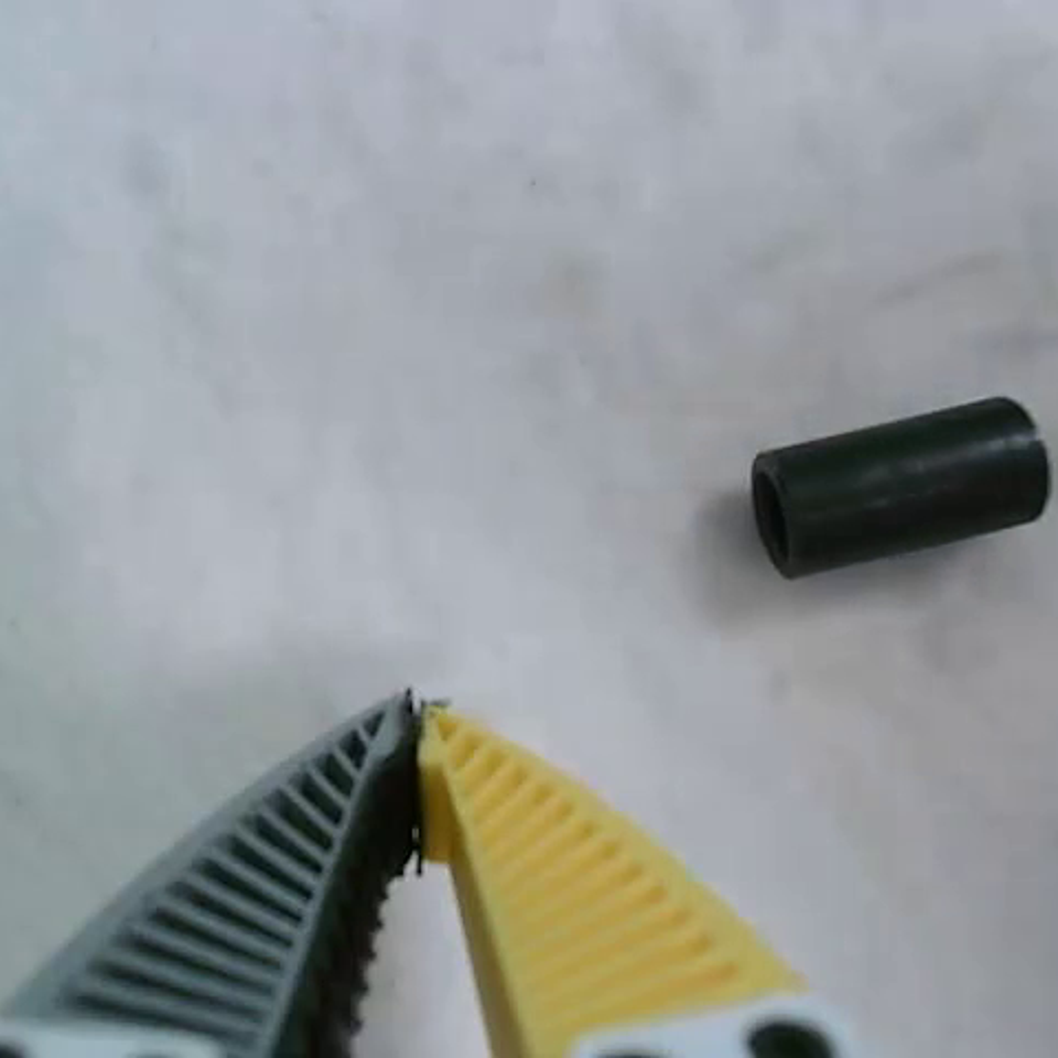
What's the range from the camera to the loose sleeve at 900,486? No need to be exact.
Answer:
0.13 metres
